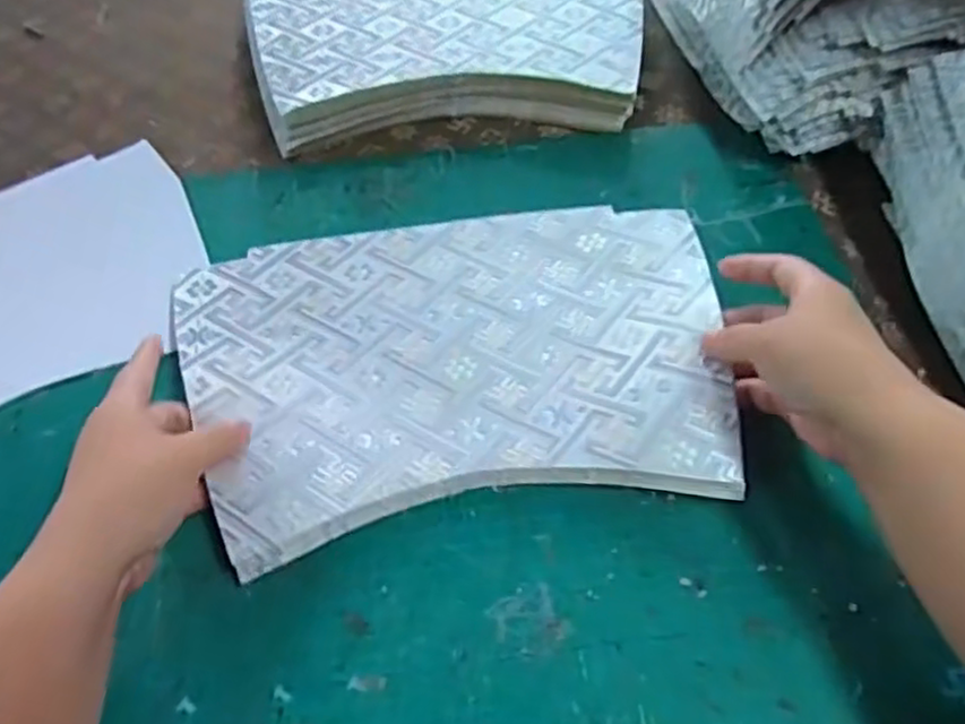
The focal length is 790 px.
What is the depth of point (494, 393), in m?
0.452
